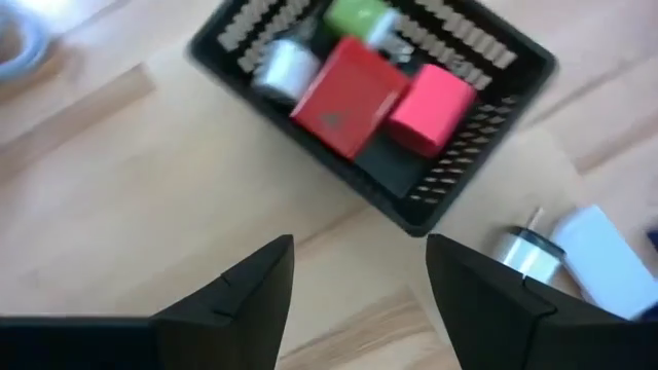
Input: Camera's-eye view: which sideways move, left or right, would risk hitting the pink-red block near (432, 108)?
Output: right
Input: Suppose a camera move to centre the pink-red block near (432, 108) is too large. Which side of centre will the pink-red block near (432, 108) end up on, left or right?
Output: left
